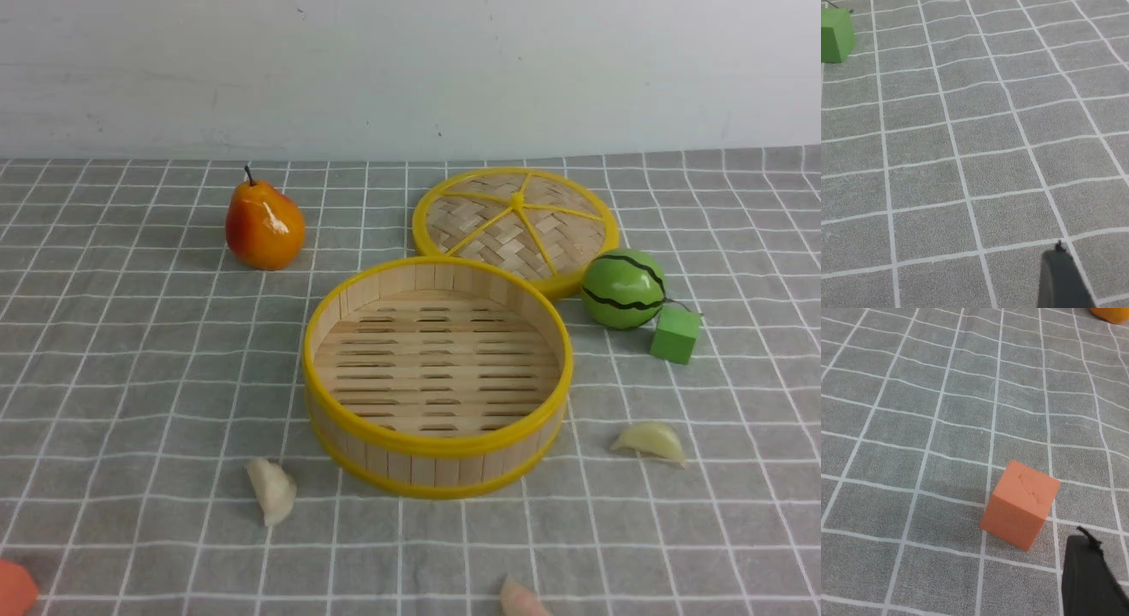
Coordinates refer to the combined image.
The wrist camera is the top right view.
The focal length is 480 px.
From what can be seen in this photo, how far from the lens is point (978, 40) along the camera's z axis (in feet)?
1.504

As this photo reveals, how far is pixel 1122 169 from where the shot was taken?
0.327 m

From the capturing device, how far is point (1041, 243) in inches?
11.12

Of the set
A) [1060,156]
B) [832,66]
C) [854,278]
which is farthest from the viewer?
[832,66]

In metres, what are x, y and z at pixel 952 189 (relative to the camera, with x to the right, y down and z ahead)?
(-0.014, 0.024, 0.316)

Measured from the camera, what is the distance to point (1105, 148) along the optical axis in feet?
1.121

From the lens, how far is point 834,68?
430 mm

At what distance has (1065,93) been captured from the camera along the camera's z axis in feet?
1.282

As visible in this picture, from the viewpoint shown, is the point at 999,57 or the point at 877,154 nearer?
the point at 877,154

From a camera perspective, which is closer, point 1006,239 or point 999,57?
point 1006,239

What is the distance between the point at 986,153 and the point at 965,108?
0.056m

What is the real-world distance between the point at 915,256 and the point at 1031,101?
0.548ft

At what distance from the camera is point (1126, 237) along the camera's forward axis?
0.286m

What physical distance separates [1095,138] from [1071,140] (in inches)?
0.64

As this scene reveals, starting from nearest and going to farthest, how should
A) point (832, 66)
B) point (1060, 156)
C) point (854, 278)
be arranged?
point (854, 278) < point (1060, 156) < point (832, 66)

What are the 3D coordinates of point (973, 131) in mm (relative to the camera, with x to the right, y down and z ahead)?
(-1, -17, 360)

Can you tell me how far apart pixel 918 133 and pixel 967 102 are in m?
0.051

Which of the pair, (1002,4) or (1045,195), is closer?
(1045,195)

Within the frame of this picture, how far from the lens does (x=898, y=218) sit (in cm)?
29.7

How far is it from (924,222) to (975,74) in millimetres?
167

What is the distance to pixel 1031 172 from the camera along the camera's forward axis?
1.071 feet

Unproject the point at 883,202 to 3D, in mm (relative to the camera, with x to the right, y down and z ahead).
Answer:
(-59, 32, 307)

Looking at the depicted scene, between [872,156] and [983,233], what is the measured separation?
105 millimetres
